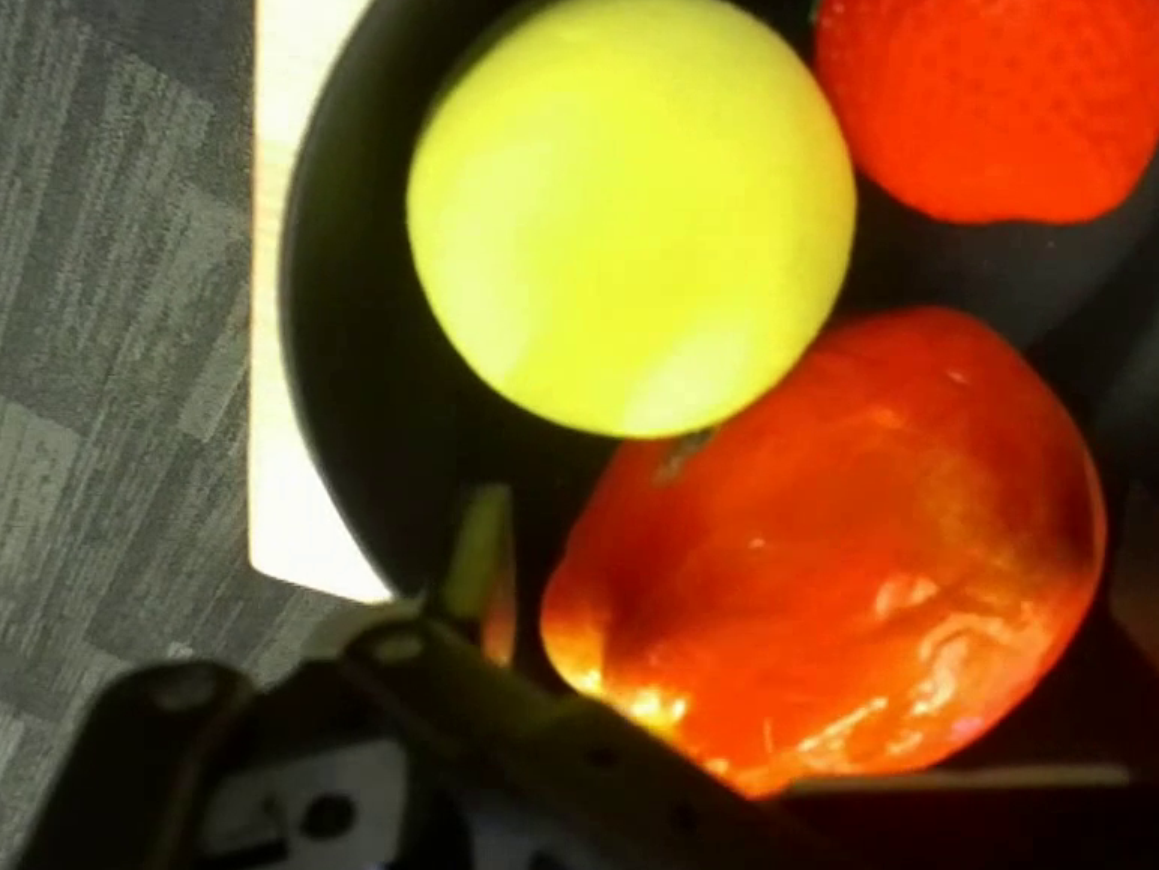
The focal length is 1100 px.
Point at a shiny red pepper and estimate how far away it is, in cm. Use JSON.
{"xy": [844, 564], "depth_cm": 14.2}
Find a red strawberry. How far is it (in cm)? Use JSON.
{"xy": [1002, 84], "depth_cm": 13.0}
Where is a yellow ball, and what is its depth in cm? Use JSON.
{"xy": [632, 209], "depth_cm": 12.7}
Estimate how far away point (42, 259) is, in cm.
131.9
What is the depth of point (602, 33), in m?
0.13
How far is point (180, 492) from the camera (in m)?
1.57
